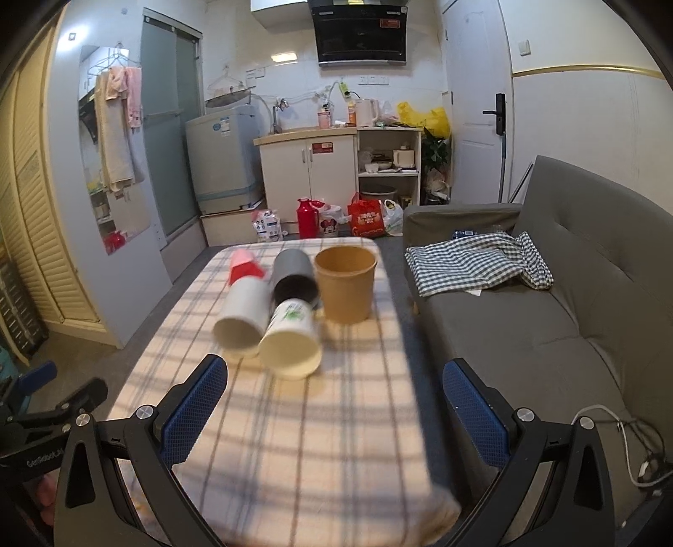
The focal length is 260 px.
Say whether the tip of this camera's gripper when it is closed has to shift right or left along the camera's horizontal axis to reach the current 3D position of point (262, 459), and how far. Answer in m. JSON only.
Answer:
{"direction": "left", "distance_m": 0.074}

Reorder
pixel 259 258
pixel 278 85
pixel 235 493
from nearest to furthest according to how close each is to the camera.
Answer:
pixel 235 493, pixel 259 258, pixel 278 85

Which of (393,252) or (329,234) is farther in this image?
(329,234)

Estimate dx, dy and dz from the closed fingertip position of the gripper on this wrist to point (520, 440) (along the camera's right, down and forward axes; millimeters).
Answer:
(52, 9, -79)

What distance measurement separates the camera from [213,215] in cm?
185.3

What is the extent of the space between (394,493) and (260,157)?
7.252 ft

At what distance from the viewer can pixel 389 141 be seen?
5.973 ft

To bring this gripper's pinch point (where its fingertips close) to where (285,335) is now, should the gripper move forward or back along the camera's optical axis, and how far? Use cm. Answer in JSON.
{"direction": "forward", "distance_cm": 13.8}

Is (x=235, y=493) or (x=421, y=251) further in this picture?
(x=421, y=251)

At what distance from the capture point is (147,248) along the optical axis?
4.066ft

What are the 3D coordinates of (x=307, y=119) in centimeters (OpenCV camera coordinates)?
(-25.4, -138.2, 187.7)

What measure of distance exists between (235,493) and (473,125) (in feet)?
6.601

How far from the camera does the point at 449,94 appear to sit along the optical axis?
156.6 centimetres

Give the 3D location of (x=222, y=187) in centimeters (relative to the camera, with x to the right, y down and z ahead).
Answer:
(-86.5, -71.8, 173.4)

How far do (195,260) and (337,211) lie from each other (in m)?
1.147

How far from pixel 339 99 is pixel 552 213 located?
185.0cm

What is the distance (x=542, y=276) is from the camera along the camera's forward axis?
2.265 feet

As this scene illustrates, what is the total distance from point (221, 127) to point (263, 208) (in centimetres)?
73.6

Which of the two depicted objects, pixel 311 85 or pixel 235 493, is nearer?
pixel 235 493

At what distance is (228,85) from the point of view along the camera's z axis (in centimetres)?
166.8

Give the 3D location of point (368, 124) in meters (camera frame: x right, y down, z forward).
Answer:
(0.235, -1.182, 1.674)

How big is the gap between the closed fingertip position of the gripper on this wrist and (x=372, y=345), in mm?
210

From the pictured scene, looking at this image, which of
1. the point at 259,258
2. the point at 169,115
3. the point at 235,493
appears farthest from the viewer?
the point at 169,115

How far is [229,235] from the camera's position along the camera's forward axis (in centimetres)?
194.6

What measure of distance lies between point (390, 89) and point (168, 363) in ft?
7.669

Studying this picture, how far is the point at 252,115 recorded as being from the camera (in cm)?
169.3

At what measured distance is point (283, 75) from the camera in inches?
65.05
